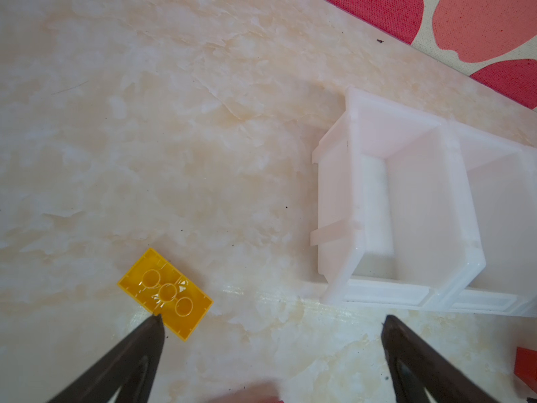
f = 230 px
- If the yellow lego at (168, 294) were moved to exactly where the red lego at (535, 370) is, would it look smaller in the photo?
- Yes
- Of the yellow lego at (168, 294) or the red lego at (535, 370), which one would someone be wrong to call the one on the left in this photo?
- The red lego
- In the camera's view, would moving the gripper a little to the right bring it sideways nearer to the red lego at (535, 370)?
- Yes
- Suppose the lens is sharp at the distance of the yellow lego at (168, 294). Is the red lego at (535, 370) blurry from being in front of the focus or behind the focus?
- Behind the focus
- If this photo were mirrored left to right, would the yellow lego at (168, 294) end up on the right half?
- Yes
